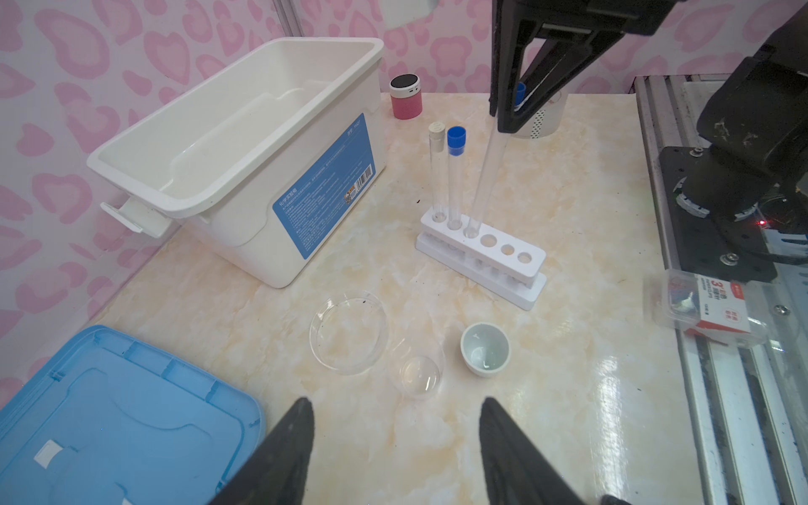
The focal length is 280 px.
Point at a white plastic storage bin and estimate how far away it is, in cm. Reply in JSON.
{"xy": [256, 158], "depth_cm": 26.0}
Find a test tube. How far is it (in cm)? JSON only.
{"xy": [455, 135], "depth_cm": 23.6}
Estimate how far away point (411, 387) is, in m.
0.285
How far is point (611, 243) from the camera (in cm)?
33.8
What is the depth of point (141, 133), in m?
0.356
